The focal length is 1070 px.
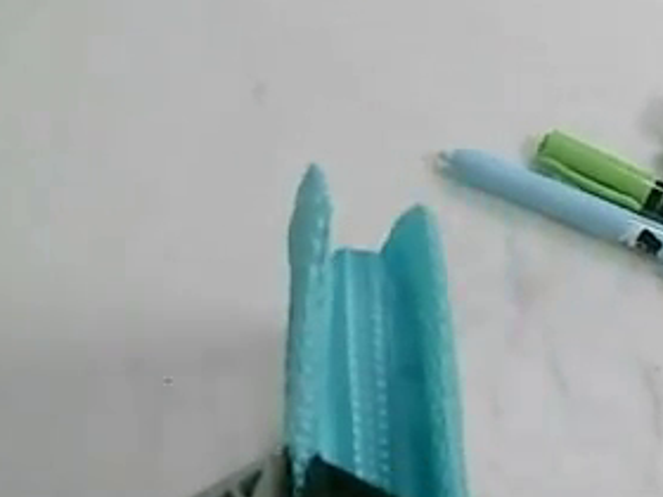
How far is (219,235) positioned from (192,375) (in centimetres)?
5.0

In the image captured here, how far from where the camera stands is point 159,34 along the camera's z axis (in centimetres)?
40.0

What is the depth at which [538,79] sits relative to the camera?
38.8cm

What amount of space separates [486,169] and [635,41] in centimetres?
7.8

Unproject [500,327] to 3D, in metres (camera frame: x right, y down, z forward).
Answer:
(0.057, 0.027, 0.356)

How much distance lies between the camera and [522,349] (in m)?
0.353

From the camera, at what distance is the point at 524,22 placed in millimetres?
397

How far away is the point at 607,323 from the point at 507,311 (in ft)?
0.109

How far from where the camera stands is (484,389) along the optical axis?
348 mm

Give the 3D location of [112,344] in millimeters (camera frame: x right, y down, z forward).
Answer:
(-73, 32, 358)

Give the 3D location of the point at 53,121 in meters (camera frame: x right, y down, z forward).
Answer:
(-0.100, -0.046, 0.389)

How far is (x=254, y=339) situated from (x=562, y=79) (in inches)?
5.77

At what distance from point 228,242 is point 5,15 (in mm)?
126

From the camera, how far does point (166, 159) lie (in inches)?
15.04

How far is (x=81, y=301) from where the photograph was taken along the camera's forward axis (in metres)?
0.364

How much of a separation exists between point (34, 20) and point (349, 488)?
1.046ft

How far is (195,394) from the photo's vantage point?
0.351m

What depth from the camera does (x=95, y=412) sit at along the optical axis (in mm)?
350
